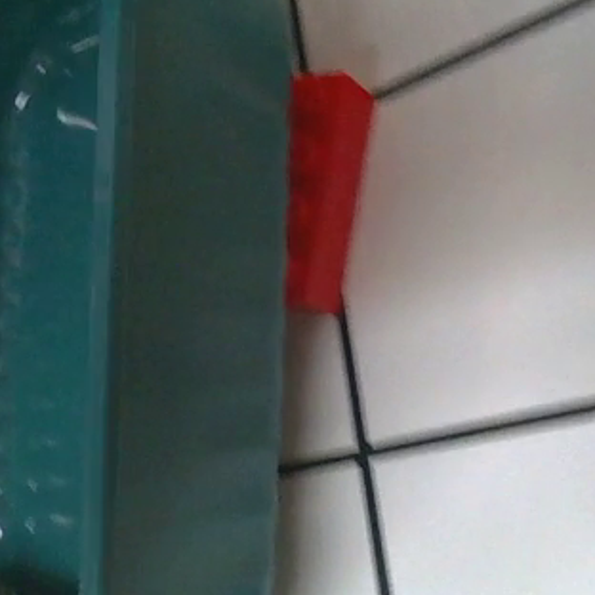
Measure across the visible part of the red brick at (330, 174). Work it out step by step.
True size: about 6.6 cm
Edges: (328, 314), (333, 73)
Size in the image = sqrt((333 - 328)^2 + (314 - 73)^2) = 241 px
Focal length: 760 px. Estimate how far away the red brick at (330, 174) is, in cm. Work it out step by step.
Depth = focal length * true size / size in the image = 760 * 6.6 / 241 = 20.8 cm
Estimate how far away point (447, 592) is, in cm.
18.8
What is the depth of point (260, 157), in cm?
17.8
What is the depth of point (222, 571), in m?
0.17
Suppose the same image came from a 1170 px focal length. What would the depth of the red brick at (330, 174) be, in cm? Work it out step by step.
Depth = focal length * true size / size in the image = 1170 * 6.6 / 241 = 32.0 cm
